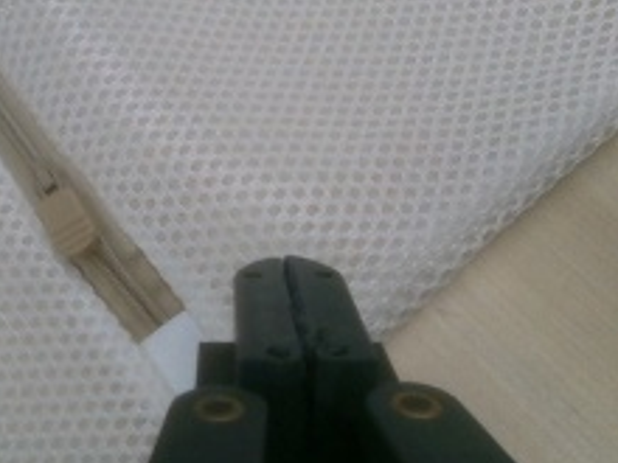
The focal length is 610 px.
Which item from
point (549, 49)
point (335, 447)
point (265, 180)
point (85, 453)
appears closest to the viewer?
point (335, 447)

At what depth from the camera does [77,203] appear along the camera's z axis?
131mm

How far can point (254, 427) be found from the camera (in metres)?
0.07

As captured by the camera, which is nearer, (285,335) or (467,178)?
(285,335)

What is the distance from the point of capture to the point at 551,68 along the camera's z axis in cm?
15.1

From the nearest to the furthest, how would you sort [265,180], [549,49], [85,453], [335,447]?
[335,447], [85,453], [265,180], [549,49]

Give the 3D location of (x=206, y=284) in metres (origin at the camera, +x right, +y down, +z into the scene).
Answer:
(-0.020, 0.011, 0.118)

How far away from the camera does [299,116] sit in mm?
146

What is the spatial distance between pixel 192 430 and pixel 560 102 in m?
0.12

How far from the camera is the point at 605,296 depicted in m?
0.16

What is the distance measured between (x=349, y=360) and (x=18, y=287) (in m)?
0.08

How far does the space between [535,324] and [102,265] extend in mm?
108

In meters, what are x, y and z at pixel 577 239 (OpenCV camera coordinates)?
(0.068, 0.003, 0.168)

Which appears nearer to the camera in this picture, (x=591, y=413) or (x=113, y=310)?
(x=113, y=310)

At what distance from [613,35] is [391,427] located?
126 mm

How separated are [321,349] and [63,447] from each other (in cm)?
5.8

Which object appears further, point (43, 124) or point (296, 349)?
point (43, 124)

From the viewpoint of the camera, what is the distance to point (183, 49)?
0.16 metres

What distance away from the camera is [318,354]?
0.08 meters

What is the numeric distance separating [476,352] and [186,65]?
104 mm

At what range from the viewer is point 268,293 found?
9.3 cm

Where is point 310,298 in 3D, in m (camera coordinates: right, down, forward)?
(0.000, 0.010, 0.090)

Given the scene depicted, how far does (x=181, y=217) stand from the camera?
0.13m
